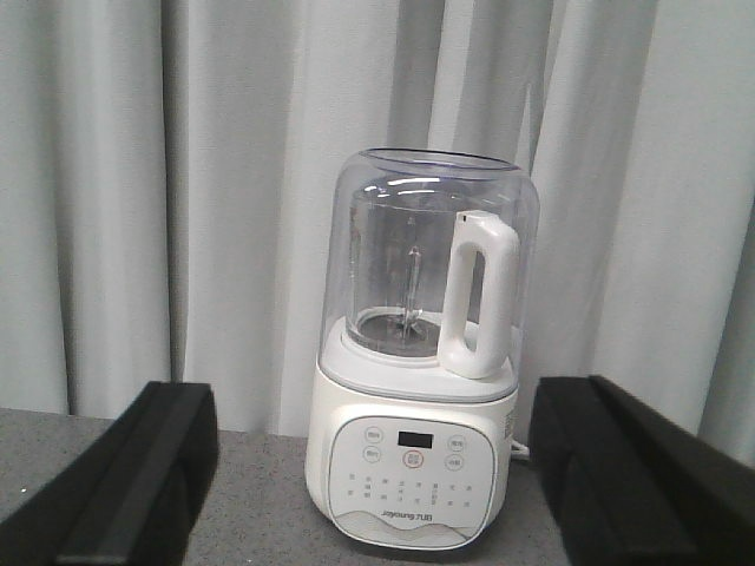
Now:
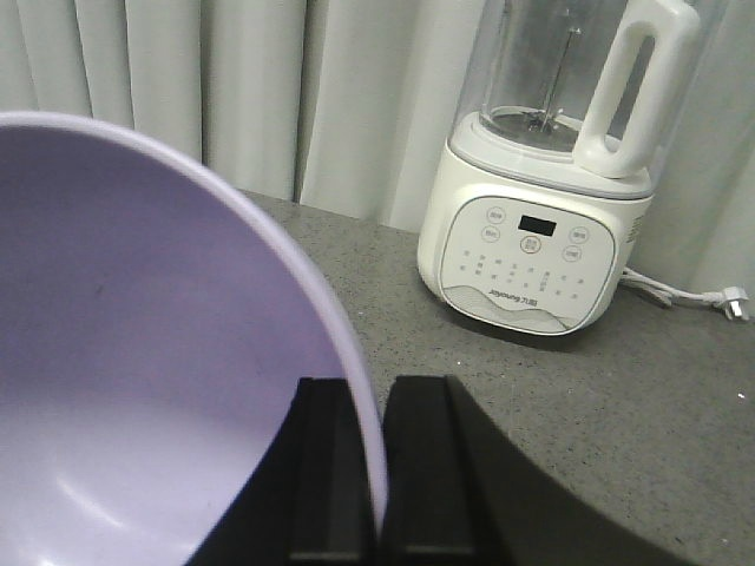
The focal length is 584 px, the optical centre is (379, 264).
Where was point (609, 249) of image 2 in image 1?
[488, 453]
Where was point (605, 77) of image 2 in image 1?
[451, 288]
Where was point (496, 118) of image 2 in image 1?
[362, 327]
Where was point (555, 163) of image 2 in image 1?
[422, 369]
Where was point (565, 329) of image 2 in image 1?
[465, 539]
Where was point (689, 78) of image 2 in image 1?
[523, 282]
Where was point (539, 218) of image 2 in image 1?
[416, 432]
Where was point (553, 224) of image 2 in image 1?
[430, 436]
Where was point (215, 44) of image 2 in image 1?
[75, 278]
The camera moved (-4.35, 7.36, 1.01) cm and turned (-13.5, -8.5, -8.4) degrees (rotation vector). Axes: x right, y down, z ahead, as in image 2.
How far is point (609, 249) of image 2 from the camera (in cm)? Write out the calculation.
Match in image 1: (488, 453)
Lens distortion: small
With the camera's turn undone = (488, 453) rotated by (13.5, 8.5, 8.4) degrees = (554, 333)
Disparity in y = 333 - 249 = 84 px
Pixels from centre = 333 - 264 = 69 px
Depth = (focal length * move down - pixels from centre * move ahead) / disparity = (584 * 7.36 - 69 * 1.01) / 84 = (4298.24 - 69.69) / 84 = 4228.55 / 84 = 50.3 cm
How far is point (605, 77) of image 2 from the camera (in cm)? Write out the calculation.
Match in image 1: (451, 288)
Lens distortion: small
With the camera's turn undone = (451, 288) rotated by (13.5, 8.5, 8.4) degrees = (549, 165)
Disparity in y = 165 - 77 = 88 px
Pixels from centre = 165 - 264 = -99 px
Depth = (focal length * move down - pixels from centre * move ahead) / disparity = (584 * 7.36 - (-99) * 1.01) / 88 = (4298.24 - (-99.99)) / 88 = 4398.23 / 88 = 50.0 cm
